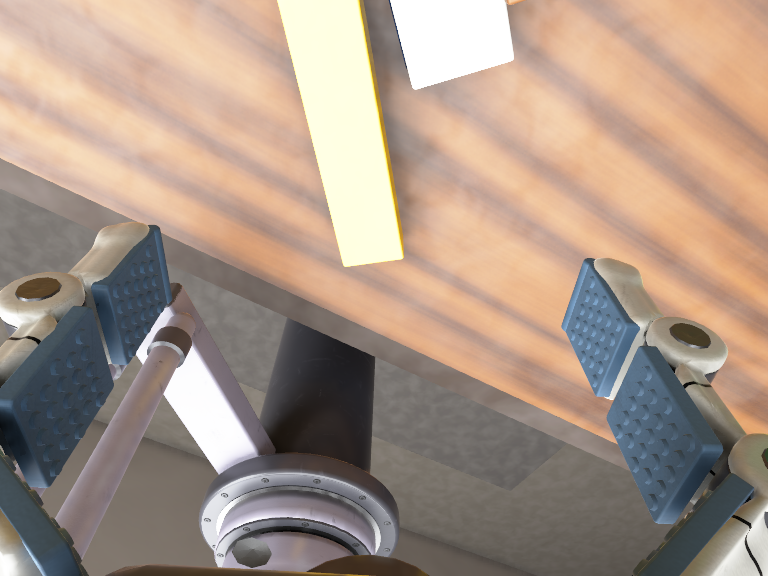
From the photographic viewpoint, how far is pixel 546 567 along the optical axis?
7.085ft

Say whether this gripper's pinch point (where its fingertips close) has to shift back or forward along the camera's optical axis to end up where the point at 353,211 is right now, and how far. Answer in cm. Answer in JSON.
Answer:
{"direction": "forward", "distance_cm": 22.3}

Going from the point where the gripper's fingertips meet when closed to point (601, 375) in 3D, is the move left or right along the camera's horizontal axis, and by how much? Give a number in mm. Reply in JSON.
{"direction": "right", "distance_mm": 53}

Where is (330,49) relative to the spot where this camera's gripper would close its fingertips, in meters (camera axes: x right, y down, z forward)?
(-0.028, -0.134, 0.165)

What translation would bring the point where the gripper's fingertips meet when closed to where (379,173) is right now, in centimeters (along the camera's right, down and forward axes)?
(0.0, -7.2, 20.7)

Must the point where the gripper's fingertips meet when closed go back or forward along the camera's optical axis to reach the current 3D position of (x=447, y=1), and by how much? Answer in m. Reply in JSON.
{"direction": "forward", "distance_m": 0.146}

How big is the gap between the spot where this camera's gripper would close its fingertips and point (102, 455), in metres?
0.19

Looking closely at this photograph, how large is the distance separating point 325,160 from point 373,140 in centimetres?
3.4

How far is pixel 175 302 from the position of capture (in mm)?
350

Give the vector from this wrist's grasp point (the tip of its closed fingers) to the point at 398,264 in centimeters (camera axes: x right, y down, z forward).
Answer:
(1.5, -1.6, 28.6)

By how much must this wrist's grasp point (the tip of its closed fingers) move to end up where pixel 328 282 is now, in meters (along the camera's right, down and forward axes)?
(-0.043, -0.001, 0.297)

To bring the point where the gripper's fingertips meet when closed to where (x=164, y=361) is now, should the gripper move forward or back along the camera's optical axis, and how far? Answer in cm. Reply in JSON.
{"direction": "forward", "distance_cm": 17.2}

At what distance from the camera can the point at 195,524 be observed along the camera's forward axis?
1.62 meters

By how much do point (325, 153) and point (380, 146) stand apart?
0.117ft

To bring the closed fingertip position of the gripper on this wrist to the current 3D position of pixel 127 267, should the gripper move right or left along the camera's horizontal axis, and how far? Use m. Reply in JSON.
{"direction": "left", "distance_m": 0.053}

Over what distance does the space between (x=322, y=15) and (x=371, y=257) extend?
159 millimetres

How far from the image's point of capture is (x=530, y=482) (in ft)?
6.07

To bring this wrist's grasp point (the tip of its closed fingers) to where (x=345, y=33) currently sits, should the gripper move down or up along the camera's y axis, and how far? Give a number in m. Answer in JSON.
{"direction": "up", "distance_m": 0.141}

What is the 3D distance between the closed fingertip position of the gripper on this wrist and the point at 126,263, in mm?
58

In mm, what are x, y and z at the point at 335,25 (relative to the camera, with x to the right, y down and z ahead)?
(-27, -147, 298)
